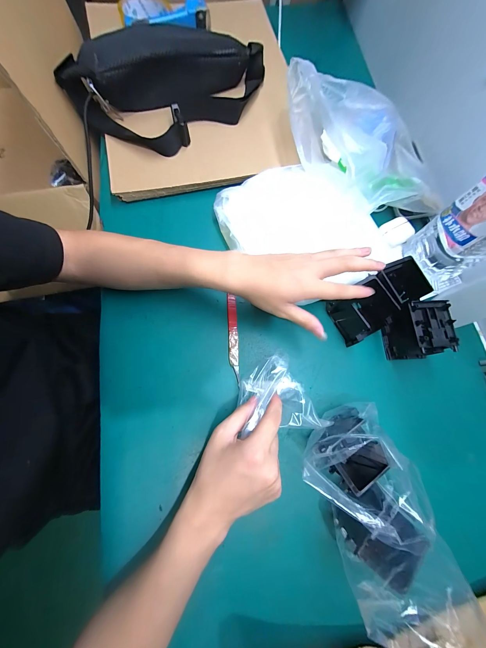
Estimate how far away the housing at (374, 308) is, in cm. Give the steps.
Edge pixels: (335, 326), (422, 272)
Real size ≈ 15.2 cm
Size in pixels = sqrt((422 - 335)^2 + (326 - 272)^2) = 102 px
Focal length ≈ 230 px
Depth = focal length * real size / size in pixels = 230 * 15.2 / 102 = 34.3 cm
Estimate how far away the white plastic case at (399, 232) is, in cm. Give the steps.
Edge pixels: (383, 240), (410, 223)
Real size ≈ 5.5 cm
Size in pixels = sqrt((410 - 383)^2 + (240 - 223)^2) = 32 px
Depth = focal length * real size / size in pixels = 230 * 5.5 / 32 = 39.5 cm
